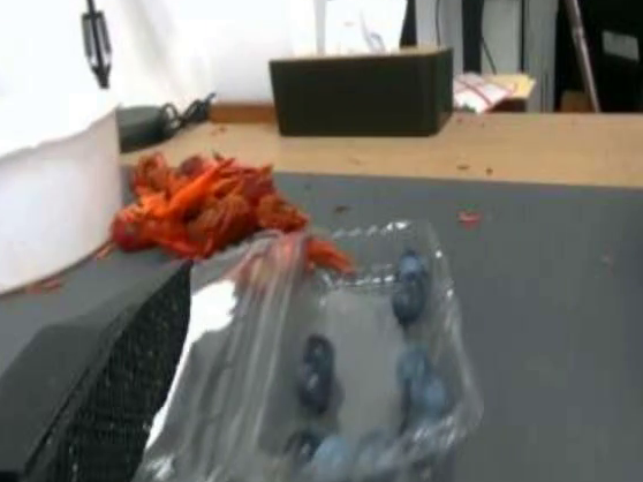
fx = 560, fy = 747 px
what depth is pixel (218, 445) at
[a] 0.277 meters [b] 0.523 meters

[a] 0.277 meters

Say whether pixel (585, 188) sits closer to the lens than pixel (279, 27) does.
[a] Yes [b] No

[a] Yes

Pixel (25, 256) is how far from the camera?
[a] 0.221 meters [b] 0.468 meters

[b] 0.468 meters

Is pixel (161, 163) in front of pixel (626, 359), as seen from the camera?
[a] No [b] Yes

[a] No

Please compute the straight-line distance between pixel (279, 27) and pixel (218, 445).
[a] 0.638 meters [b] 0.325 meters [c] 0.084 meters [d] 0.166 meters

[a] 0.638 meters

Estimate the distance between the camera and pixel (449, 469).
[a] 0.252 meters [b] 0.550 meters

[a] 0.252 meters

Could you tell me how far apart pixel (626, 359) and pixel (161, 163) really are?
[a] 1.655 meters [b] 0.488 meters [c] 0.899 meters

[b] 0.488 meters

